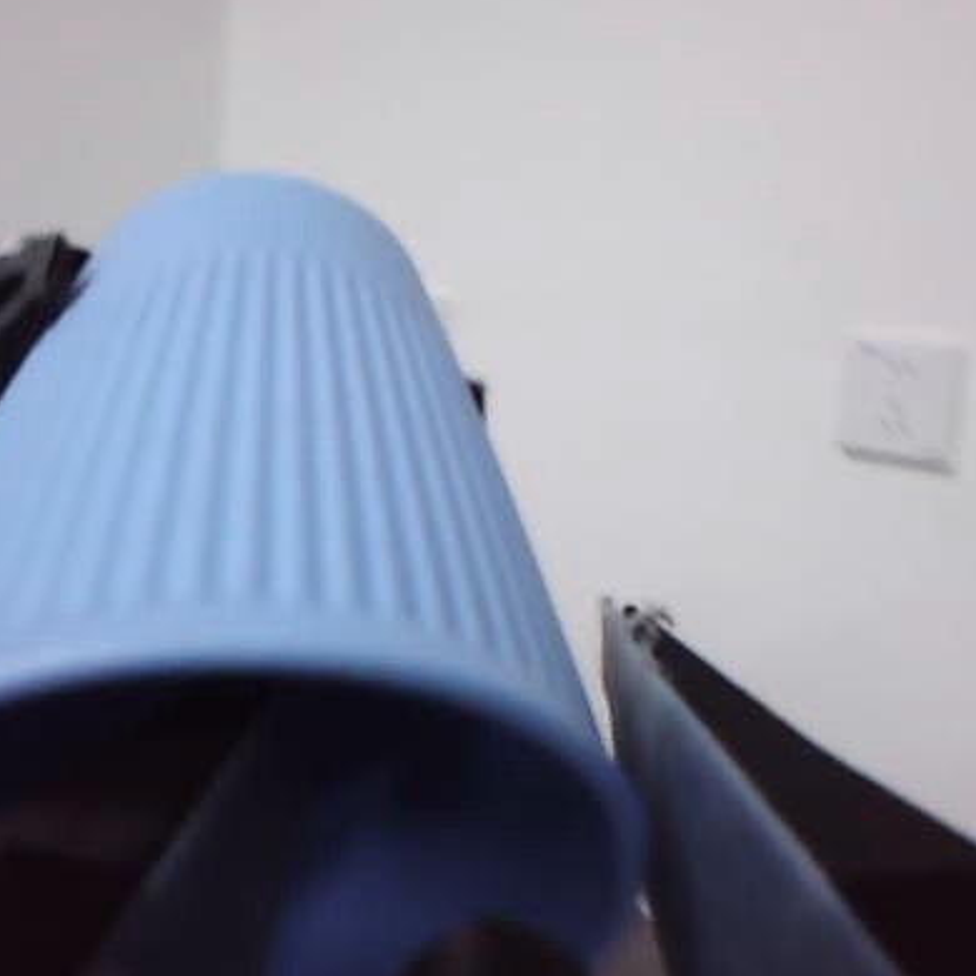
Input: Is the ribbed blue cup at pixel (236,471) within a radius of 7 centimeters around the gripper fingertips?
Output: yes
